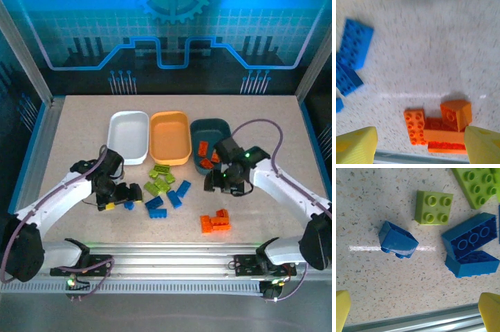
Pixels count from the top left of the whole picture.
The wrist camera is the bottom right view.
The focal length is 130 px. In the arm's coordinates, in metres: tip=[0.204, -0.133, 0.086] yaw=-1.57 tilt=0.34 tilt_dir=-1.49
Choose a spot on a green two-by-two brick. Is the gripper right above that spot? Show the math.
Green two-by-two brick: pixel (433, 207)
Spot straight below the gripper: (392, 252)
Offset right in the image ~ 0.040 m
Offset up in the image ~ 0.052 m
Image right, in the arm's axes = (cos(yaw), sin(yaw)) = (cos(-1.57), sin(-1.57)) = (0.001, -1.000)
Image up, in the arm's axes = (-sin(yaw), cos(yaw)) = (1.000, 0.001)
Move = offset right * image right + offset up * image up = 0.040 * (0.001, -1.000) + 0.052 * (1.000, 0.001) = (0.052, -0.040) m
Target = tip + move = (0.204, -0.133) + (0.052, -0.040) = (0.256, -0.173) m
Length of the move = sqrt(0.052**2 + (-0.040)**2) = 0.066 m
Lined up (within 0.02 m)? 0.066 >= 0.02, so no
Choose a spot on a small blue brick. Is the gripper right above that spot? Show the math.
Small blue brick: pixel (397, 240)
Spot straight below the gripper: (392, 252)
Offset right in the image ~ 0.000 m
Offset up in the image ~ 0.028 m
Image right, in the arm's axes = (cos(yaw), sin(yaw)) = (cos(-1.57), sin(-1.57)) = (0.001, -1.000)
Image up, in the arm's axes = (-sin(yaw), cos(yaw)) = (1.000, 0.001)
Move = offset right * image right + offset up * image up = 0.000 * (0.001, -1.000) + 0.028 * (1.000, 0.001) = (0.028, 0.000) m
Target = tip + move = (0.204, -0.133) + (0.028, 0.000) = (0.232, -0.133) m
Length of the move = sqrt(0.028**2 + 0.000**2) = 0.028 m
Lined up (within 0.02 m)? 0.028 >= 0.02, so no
